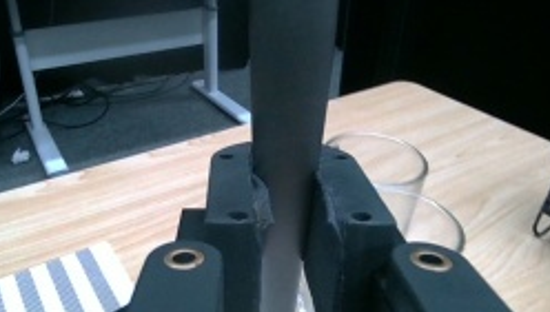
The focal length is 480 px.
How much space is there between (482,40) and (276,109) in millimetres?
1444

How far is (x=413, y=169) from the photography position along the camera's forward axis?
30.1 cm

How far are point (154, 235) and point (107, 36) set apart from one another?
1.552 meters

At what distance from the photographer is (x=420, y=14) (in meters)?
1.480

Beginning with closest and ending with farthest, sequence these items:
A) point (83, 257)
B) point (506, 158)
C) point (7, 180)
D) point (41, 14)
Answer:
point (83, 257), point (506, 158), point (7, 180), point (41, 14)

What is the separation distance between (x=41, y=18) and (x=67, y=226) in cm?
158.2

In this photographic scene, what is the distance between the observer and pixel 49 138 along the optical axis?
163.1 cm

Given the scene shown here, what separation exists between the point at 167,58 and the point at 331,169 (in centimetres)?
223.0

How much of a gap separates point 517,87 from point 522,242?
103.4cm

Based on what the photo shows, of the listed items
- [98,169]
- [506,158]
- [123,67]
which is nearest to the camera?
[98,169]

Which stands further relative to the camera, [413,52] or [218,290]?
[413,52]

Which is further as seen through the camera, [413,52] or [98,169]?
[413,52]

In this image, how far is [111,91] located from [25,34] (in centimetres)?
52.0

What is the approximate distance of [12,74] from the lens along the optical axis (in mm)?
1753

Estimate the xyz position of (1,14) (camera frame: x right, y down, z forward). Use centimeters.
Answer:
(-98.7, -51.2, 164.7)

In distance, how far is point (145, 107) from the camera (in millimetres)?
1959

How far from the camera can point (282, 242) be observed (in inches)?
4.11

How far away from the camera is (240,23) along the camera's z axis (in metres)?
2.287

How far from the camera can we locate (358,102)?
630mm

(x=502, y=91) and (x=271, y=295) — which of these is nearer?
(x=271, y=295)

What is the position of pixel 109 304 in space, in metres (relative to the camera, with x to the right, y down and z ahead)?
(-0.114, 0.102, 0.321)

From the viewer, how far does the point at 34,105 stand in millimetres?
1631

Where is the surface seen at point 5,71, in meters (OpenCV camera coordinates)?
(-1.023, -0.320, 1.738)
